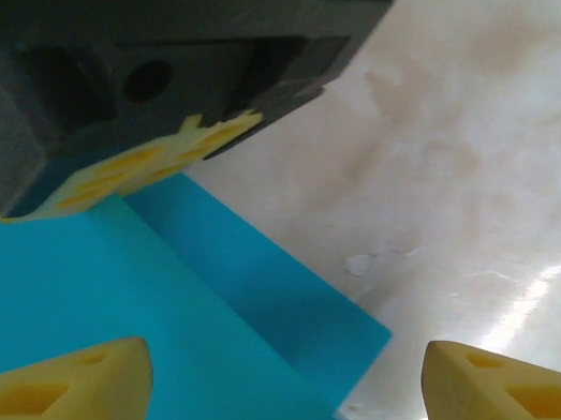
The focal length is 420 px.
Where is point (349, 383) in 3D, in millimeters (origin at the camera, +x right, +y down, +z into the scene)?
(21, 53, 130)

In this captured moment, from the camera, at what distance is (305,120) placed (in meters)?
0.14

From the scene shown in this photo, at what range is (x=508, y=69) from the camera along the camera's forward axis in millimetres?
132

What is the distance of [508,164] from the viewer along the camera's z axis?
13.0 cm

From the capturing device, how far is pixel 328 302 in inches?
5.20

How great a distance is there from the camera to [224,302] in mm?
135

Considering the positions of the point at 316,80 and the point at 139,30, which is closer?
the point at 139,30

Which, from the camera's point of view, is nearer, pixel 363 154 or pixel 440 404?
pixel 440 404

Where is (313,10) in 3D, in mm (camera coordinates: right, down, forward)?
(4, -24, 49)

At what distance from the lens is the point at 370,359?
13.0 cm

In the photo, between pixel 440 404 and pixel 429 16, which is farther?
pixel 429 16

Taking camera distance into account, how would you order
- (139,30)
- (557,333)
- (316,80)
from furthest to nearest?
(557,333) → (316,80) → (139,30)

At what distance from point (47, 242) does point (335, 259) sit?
0.297 feet

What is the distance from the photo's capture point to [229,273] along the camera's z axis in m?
0.14

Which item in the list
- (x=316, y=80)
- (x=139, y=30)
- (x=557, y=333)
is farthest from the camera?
(x=557, y=333)

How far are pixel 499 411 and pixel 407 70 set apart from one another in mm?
104

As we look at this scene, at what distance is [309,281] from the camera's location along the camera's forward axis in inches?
5.24

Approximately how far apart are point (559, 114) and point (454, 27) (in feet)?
0.14

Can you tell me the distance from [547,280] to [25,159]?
138 millimetres

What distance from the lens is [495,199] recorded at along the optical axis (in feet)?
0.42

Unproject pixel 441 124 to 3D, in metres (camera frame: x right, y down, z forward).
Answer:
(0.051, -0.027, 0.132)
